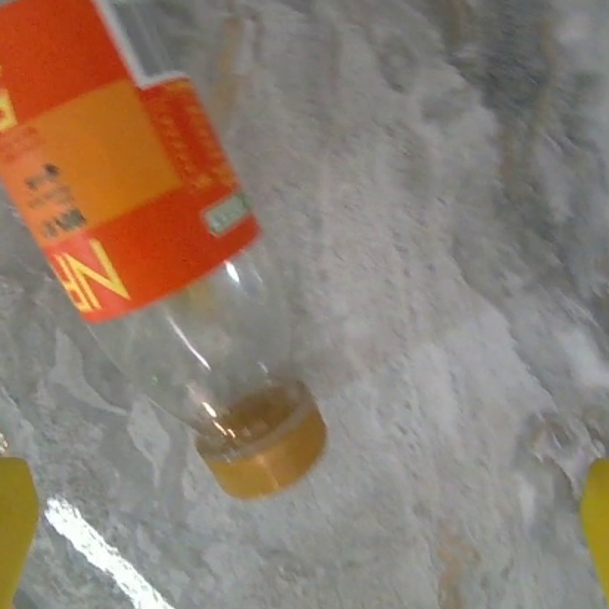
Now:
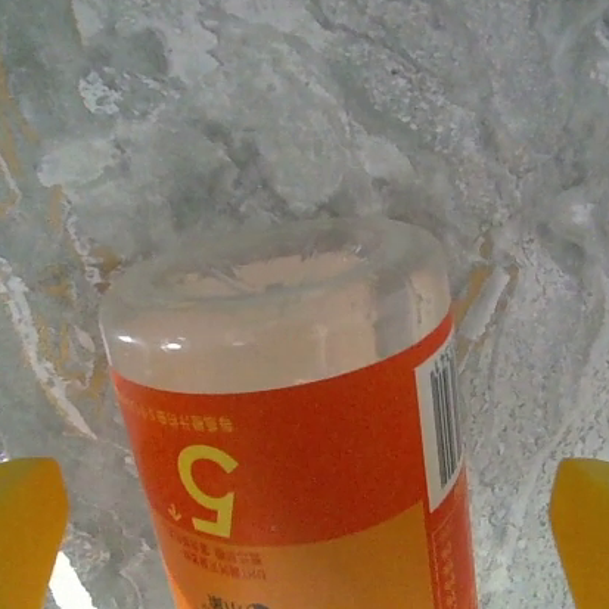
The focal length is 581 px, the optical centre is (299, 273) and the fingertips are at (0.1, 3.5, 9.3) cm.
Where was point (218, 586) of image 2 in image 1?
[25, 168]
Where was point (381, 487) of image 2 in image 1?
[93, 63]
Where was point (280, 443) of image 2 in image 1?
[15, 39]
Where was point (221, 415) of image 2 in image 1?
out of view
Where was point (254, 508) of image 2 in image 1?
[19, 91]
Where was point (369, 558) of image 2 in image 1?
[100, 112]
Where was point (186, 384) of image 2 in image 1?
out of view
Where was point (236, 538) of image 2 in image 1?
[19, 121]
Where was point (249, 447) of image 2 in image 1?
[0, 51]
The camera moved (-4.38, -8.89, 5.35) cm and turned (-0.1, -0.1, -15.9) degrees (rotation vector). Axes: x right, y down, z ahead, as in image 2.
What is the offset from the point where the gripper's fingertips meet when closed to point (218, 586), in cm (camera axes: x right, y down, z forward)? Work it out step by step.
In image 1: (25, 168)
Lens distortion: small
Corrected for the turn = (25, 168) rotated by (0.1, 0.1, 15.9) degrees = (65, 96)
Shift in y = 96 − 586 = -490 px
Pixels from centre = 96 − 273 = -177 px
Depth = (focal length × move down − pixels from centre × move ahead) / shift = (581 × (-8.89) − (-177) × 5.35) / (-490) = (-5165.09 − (-946.95)) / (-490) = -4218.14 / (-490) = 8.6 cm
Right of the camera = (x − centre x) × depth / focal length = (218 − 299) × 8.6 / 581 = -1.2 cm
Down from the camera = (y − centre y) × depth / focal length = (586 − 273) × 8.6 / 581 = 4.6 cm
Offset = (right, down, depth) − fingertips = (-1.2, 4.6, 8.6) − (0.1, 3.5, 9.3) = (-1.3, 1.1, -0.7) cm
Is that point where the fingertips would close? yes
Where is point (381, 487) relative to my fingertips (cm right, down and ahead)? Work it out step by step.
In image 1: (93, 63)
Lens distortion: small
Corrected for the turn = (93, 63) rotated by (0.1, 0.1, 15.9) degrees = (160, 14)
Shift in y = 14 − 487 = -473 px
Pixels from centre = 14 − 273 = -259 px
Depth = (focal length × move down − pixels from centre × move ahead) / shift = (581 × (-8.89) − (-259) × 5.35) / (-473) = (-5165.09 − (-1385.65)) / (-473) = -3779.44 / (-473) = 8.0 cm
Right of the camera = (x − centre x) × depth / focal length = (381 − 299) × 8.0 / 581 = 1.1 cm
Down from the camera = (y − centre y) × depth / focal length = (487 − 273) × 8.0 / 581 = 2.9 cm
Offset = (right, down, depth) − fingertips = (1.1, 2.9, 8.0) − (0.1, 3.5, 9.3) = (1.0, -0.6, -1.3) cm
Is that point where the fingertips would close? maybe
